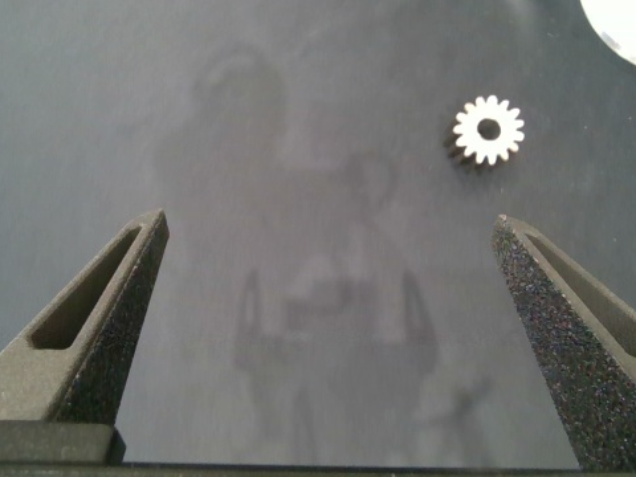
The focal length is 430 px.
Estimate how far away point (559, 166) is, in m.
0.287
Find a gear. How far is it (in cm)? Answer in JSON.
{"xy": [489, 134], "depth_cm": 27.4}
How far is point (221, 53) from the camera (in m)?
0.306
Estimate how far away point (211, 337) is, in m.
0.292
